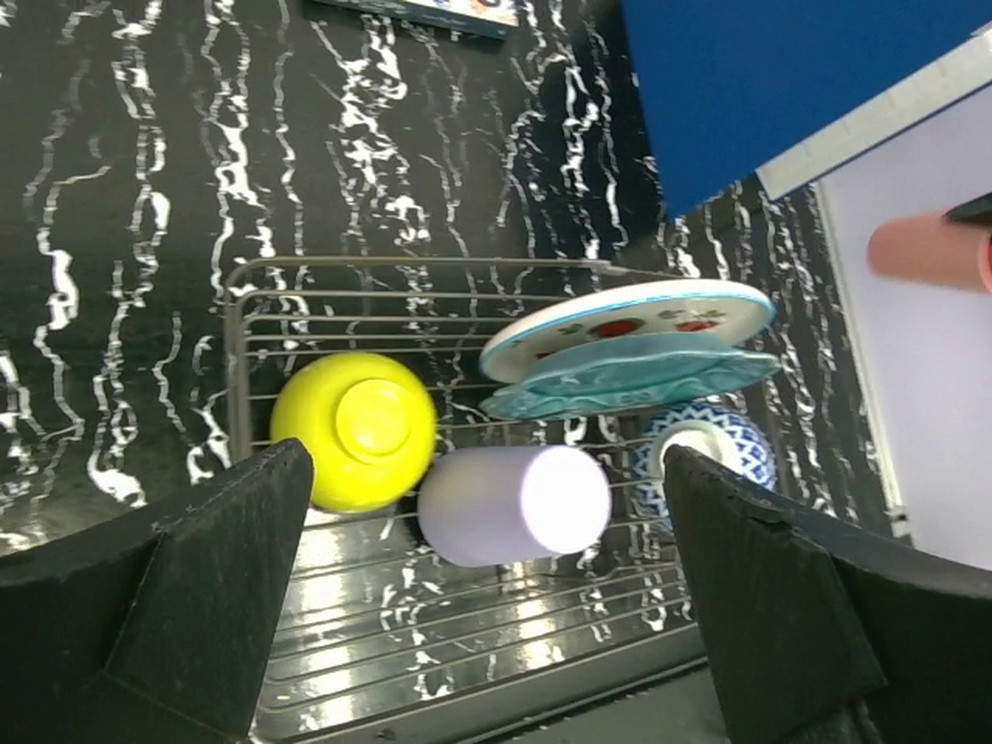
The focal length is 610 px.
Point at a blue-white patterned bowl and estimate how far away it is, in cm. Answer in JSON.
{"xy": [724, 434], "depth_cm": 45.9}
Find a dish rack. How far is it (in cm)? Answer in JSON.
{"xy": [400, 644], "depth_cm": 43.0}
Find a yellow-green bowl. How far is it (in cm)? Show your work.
Location: (360, 411)
Endpoints: (315, 363), (402, 495)
Size in pixels = sqrt((402 - 315)^2 + (495 - 363)^2) = 158 px
Actual size ≈ 10.2 cm
Depth = focal length * actual size / size in pixels = 610 * 10.2 / 158 = 39.4 cm
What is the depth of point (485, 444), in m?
0.495
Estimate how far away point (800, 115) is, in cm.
50.6
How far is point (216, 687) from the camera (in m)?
0.097
